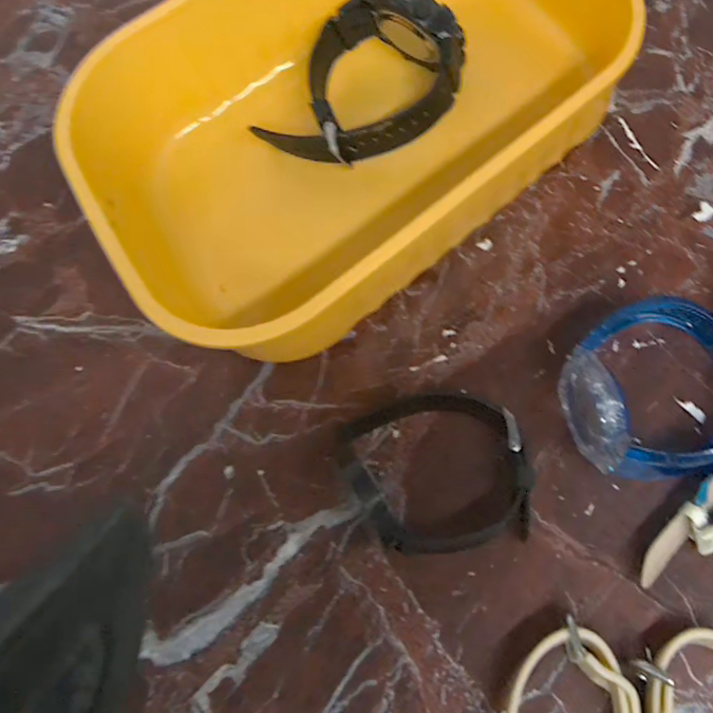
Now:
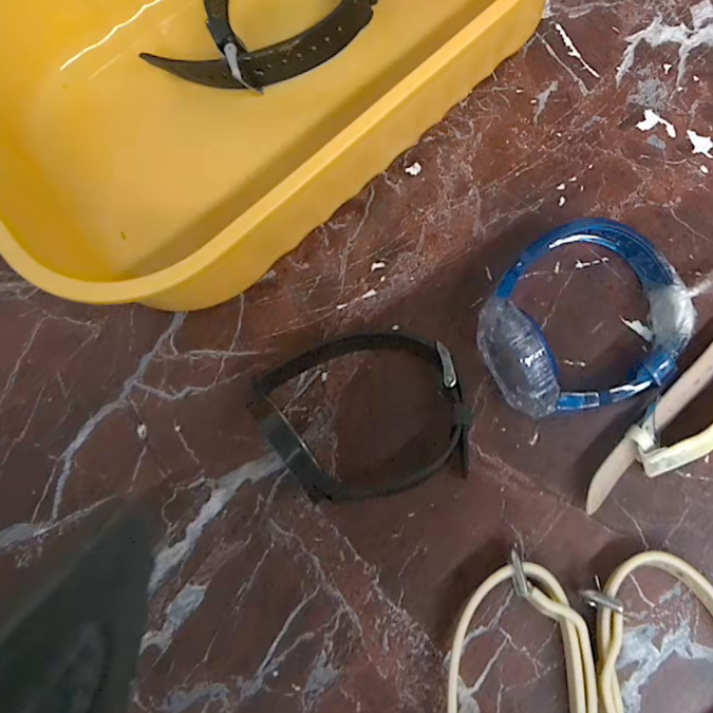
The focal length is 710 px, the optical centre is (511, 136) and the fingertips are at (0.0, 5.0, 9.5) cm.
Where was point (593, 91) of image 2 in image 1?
[652, 182]
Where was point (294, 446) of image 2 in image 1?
[373, 493]
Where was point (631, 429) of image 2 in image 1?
[684, 505]
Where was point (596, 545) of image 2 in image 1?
[647, 620]
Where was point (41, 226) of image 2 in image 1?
[161, 275]
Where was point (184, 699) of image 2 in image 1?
out of view
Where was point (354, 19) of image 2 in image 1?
[438, 106]
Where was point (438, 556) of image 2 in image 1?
[496, 616]
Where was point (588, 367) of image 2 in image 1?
[645, 442]
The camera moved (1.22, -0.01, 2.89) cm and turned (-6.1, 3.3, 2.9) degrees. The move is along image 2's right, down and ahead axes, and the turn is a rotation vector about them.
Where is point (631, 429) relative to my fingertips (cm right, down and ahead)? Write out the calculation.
Same point in image 1: (684, 505)
Lens distortion: small, but non-square pixels can throw off triangulation
Depth by eye: about 25.5 cm
Right of the camera: about 4.3 cm
Down from the camera: about 9.8 cm
From the fingertips = (right, down, depth) - fingertips = (4.3, 9.8, 25.5) - (0.0, 5.0, 9.5) = (4.3, 4.8, 16.0) cm
Would the fingertips close on that exact spot? no
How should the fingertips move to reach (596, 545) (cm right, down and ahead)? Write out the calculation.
Same point in image 1: (647, 620)
Lens distortion: small, but non-square pixels can throw off triangulation
Depth by eye: about 25.2 cm
Right of the camera: about 3.0 cm
Down from the camera: about 13.6 cm
From the fingertips = (right, down, depth) - fingertips = (3.0, 13.6, 25.2) - (0.0, 5.0, 9.5) = (3.0, 8.6, 15.7) cm
Would the fingertips close on that exact spot? no
